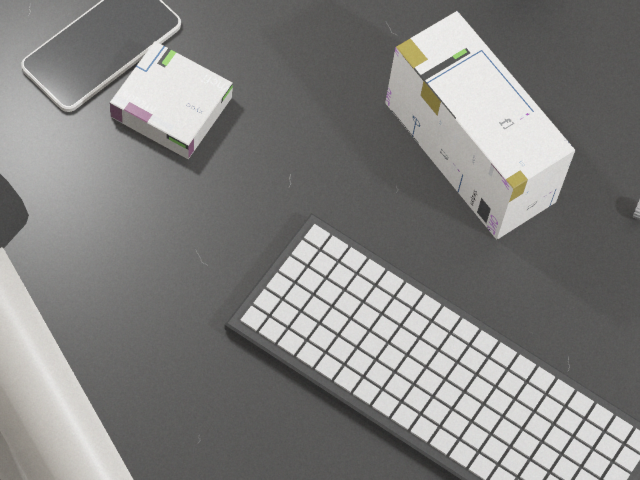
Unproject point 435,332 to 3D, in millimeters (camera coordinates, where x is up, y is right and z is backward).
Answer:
(-78, 97, -1696)

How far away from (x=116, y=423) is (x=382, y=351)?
0.229 meters

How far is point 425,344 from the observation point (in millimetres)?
1690

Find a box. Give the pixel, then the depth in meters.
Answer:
(478, 124), 1.694 meters

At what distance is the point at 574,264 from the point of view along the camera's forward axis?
1.751 meters

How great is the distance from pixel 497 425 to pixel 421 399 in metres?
0.066

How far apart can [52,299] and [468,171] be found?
0.372m

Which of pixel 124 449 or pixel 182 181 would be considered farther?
pixel 182 181

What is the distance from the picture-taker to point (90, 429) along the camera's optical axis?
3.884 feet

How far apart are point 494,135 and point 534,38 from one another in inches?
7.66

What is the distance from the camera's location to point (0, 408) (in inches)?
46.03

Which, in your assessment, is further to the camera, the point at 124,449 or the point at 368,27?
the point at 368,27

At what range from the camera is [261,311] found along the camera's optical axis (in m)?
1.697

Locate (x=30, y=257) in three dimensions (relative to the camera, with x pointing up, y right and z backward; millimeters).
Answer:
(-15, -248, -1721)

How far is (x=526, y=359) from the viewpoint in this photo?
169.0 cm

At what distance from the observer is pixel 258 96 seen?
180.5cm

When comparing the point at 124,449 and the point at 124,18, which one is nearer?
the point at 124,449

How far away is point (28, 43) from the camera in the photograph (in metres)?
1.814
